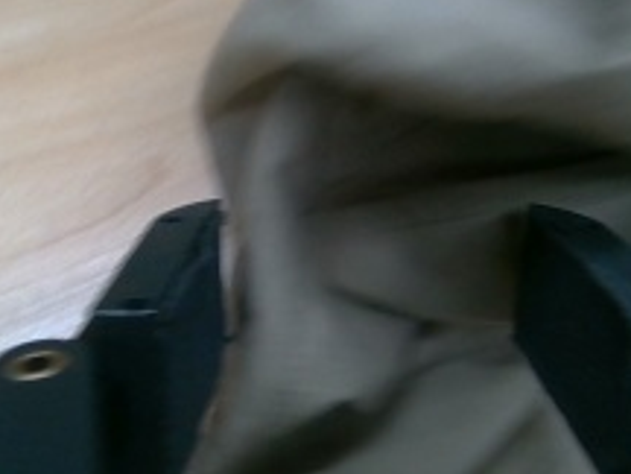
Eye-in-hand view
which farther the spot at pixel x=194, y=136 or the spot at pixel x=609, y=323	the spot at pixel x=194, y=136
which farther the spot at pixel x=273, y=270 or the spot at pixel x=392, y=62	the spot at pixel x=273, y=270
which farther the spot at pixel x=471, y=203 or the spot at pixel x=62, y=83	the spot at pixel x=62, y=83
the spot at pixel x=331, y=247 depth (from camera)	11.6cm
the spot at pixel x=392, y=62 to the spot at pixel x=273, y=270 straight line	4.3cm
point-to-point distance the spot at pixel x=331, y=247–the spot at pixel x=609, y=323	5.2cm
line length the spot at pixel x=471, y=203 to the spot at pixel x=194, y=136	8.5cm
